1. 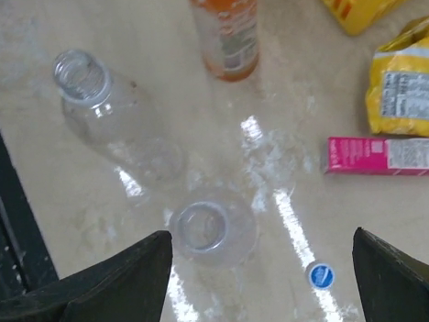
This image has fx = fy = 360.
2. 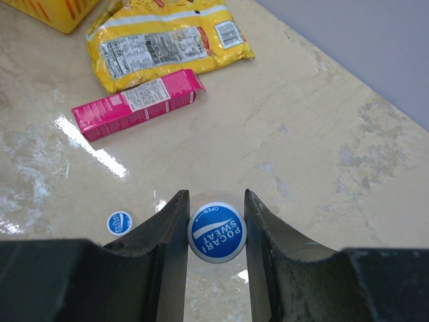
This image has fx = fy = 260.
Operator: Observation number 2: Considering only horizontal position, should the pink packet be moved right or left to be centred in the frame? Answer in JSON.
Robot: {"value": "right"}
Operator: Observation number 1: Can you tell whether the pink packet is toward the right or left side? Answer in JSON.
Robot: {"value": "right"}
